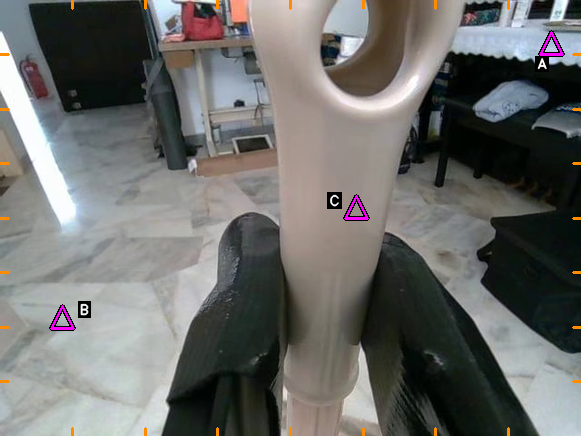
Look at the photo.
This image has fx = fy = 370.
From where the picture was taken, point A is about 50.1 in away.
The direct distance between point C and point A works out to 63.5 in.
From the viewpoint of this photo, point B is 45.8 in away.
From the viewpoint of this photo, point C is 2.6 in away.
